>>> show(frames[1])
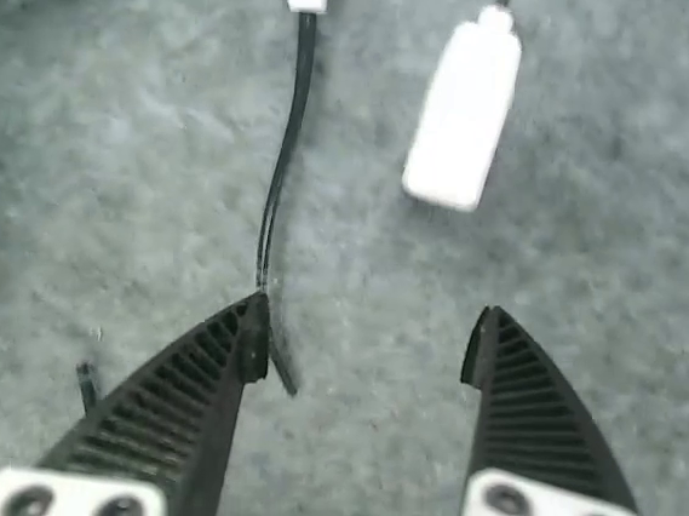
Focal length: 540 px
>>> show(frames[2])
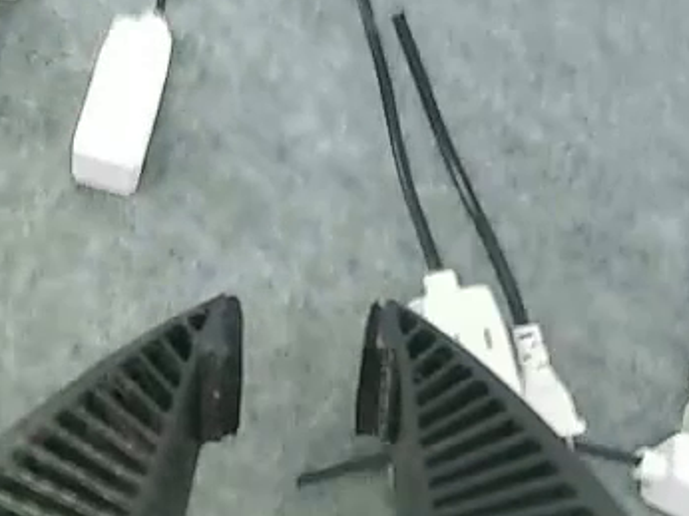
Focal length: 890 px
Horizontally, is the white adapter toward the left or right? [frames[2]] left
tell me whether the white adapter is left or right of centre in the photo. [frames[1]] right
